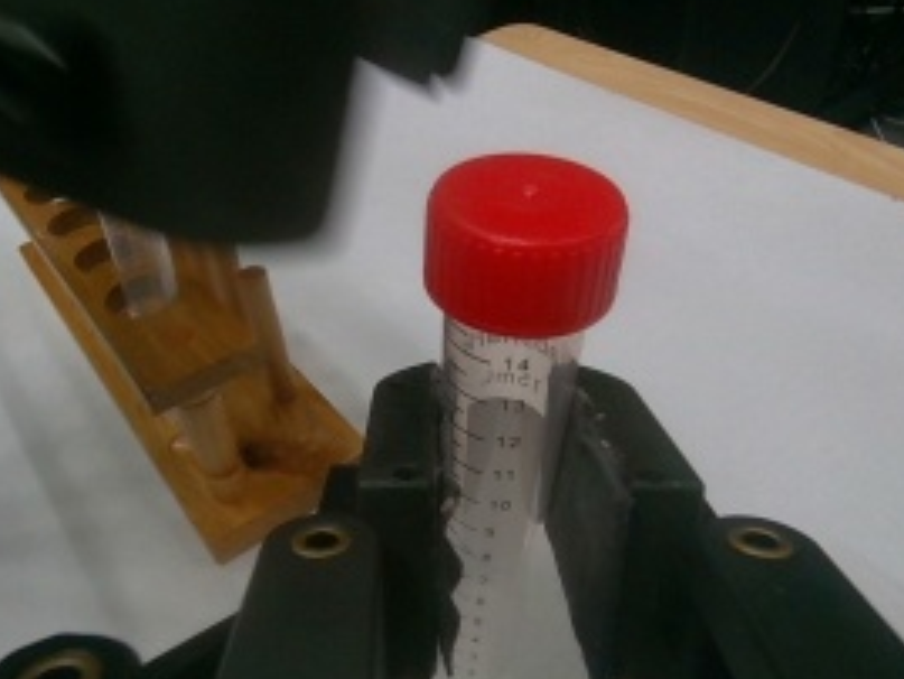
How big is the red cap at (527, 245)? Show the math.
Physical size ≈ 1.8 cm
Endpoints: (428, 237), (619, 253)
Size in the image = √((619 - 428)² + (253 - 237)²) = 192 px
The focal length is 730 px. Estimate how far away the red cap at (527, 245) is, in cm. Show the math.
Distance = focal length × physical size / size in the image = 730 × 1.8 / 192 = 6.8 cm
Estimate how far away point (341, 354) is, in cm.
33.2
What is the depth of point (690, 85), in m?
0.545
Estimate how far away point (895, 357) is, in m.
0.304
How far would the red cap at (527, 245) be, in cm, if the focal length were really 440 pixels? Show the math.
Distance = focal length × physical size / size in the image = 440 × 1.8 / 192 = 4.1 cm
